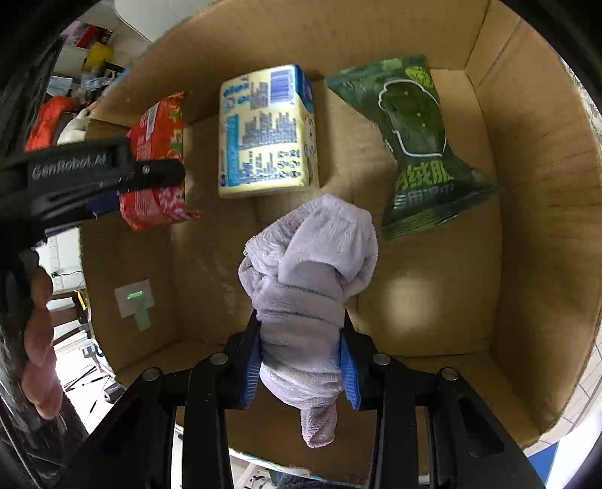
- Range to the yellow tissue pack at (263, 132), in mm?
- Approximately 127 mm.
- Let me know whether the bunched lilac fleece cloth at (309, 271) is farther from the camera than 40 mm. (Y/N)
- Y
- Depth-wise, which is further back, the spot at (193, 185) or the spot at (291, 168)?
- I'd go with the spot at (193, 185).
- Tell me if the spot at (374, 137) is farther away than the spot at (367, 271). (Y/N)
- Y
